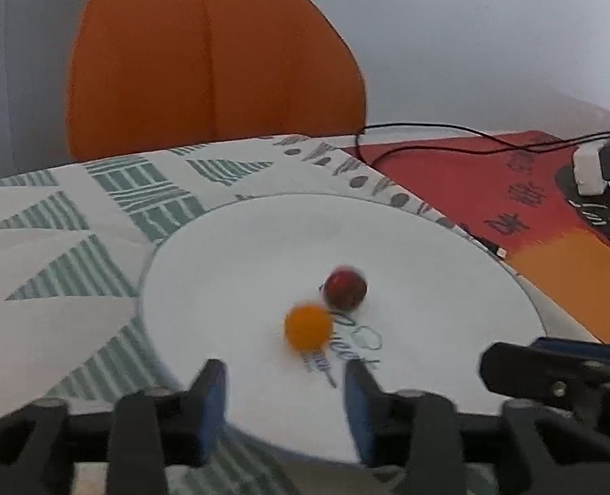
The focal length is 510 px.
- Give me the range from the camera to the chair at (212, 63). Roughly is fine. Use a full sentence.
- From the lens, the chair at (212, 63) is about 71 centimeters away.
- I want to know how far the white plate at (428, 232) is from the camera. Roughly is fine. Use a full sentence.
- The camera sees the white plate at (428, 232) at a depth of 32 centimeters.
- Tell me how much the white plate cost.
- The photo doesn't show what the plate cost, so I can't tell.
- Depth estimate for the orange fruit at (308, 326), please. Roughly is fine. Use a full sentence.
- The z-distance from the camera to the orange fruit at (308, 326) is 24 centimeters.
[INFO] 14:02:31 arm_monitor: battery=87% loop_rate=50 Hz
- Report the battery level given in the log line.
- The battery level in the log line is 87%.
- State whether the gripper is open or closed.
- It is open.
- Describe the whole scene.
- A white plate holding a small orange ball-shaped item and a small dark red one sits on a cloth with green and white patterns. Behind it are an orange chair back, a pale wall, and a red and orange surface with black cables. Dark gripper parts are visible along the bottom of the view.
